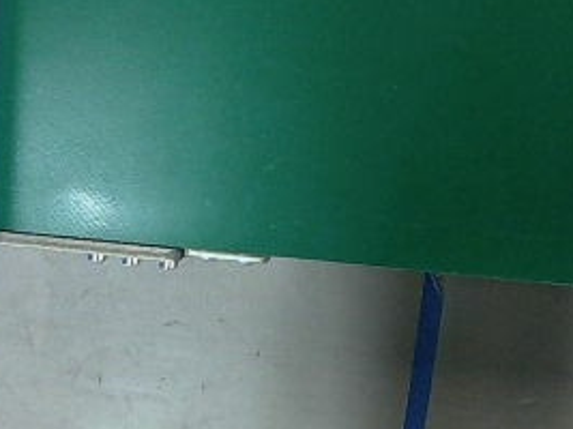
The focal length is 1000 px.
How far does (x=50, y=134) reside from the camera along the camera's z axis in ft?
1.276

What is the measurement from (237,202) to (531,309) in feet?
0.515

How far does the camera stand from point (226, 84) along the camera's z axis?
385 millimetres

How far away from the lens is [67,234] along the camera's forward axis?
0.392 meters

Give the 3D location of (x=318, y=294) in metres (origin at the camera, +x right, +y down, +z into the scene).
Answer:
(0.015, 0.037, 0.460)

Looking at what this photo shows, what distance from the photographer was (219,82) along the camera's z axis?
38.5cm

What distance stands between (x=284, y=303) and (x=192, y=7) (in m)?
0.147

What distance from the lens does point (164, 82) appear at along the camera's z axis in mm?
386

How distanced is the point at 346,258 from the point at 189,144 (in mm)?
75

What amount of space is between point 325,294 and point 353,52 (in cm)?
12.6

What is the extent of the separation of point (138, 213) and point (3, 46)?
81 millimetres

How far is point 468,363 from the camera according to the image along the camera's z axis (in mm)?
461

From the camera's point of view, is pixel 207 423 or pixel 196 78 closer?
pixel 196 78

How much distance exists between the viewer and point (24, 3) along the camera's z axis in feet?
1.260

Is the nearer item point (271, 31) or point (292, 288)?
point (271, 31)

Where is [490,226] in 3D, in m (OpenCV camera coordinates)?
(0.079, 0.005, 0.385)

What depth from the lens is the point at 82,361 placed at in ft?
1.536

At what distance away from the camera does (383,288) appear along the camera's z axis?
45.9cm

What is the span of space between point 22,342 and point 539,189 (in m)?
0.247

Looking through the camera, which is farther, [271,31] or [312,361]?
[312,361]

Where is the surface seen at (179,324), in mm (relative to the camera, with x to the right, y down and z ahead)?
(-50, 52, 464)
